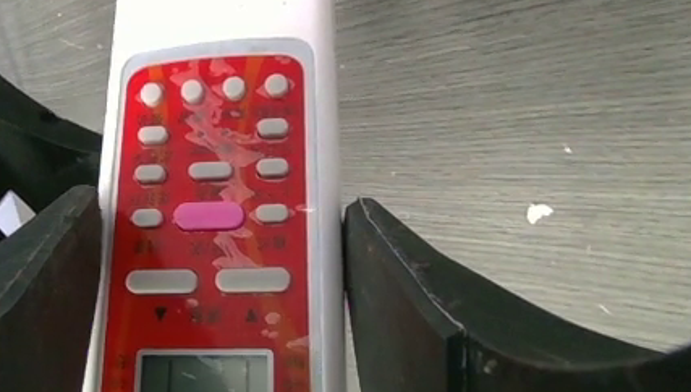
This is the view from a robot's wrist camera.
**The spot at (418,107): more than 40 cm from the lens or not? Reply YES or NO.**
NO

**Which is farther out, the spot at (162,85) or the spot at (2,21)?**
the spot at (2,21)

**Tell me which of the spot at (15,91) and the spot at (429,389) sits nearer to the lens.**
the spot at (429,389)

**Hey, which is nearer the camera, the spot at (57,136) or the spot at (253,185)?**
the spot at (253,185)

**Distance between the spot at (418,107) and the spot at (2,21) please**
43.1 cm

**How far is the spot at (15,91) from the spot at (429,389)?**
18.9 cm

